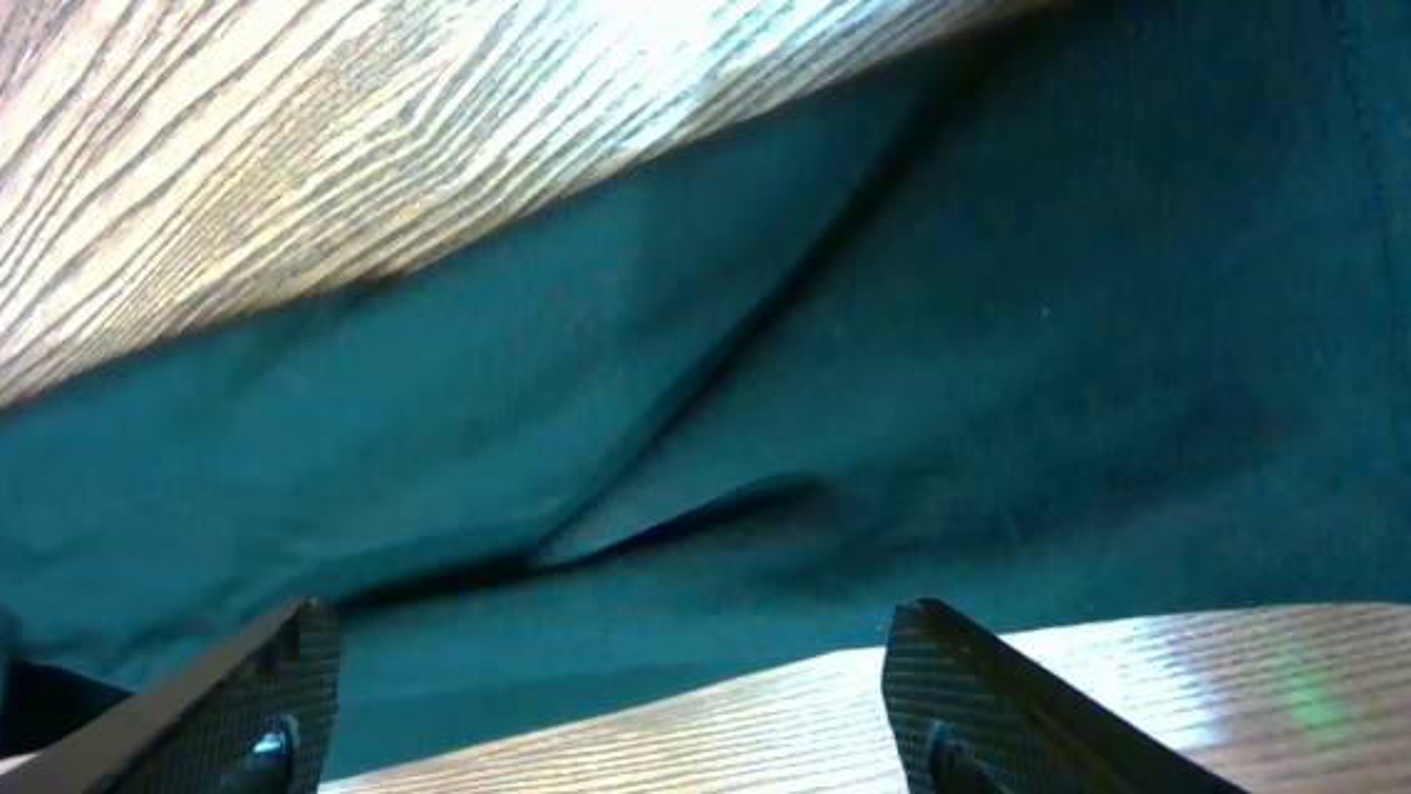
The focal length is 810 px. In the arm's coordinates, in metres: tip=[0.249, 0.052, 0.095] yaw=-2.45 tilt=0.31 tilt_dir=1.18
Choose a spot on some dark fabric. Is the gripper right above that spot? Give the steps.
Dark fabric: at (955, 346)
Spot straight below the gripper: (739, 267)
Offset right in the image ≈ 0.045 m
Offset up in the image ≈ -0.009 m
Image right, in the arm's axes = (cos(yaw), sin(yaw)) = (cos(-2.45), sin(-2.45)) = (-0.770, -0.638)
Image up, in the arm's axes = (-sin(yaw), cos(yaw)) = (0.638, -0.770)
Move = offset right * image right + offset up * image up = 0.045 * (-0.770, -0.638) + (-0.009) * (0.638, -0.770) = (-0.040, -0.022) m
Goal = tip + move = (0.249, 0.052) + (-0.040, -0.022) = (0.209, 0.030) m
Length of the move = sqrt((-0.040)^2 + (-0.022)^2) = 0.046 m
Lined up (within 0.02 m)? 0.046 >= 0.02, so no
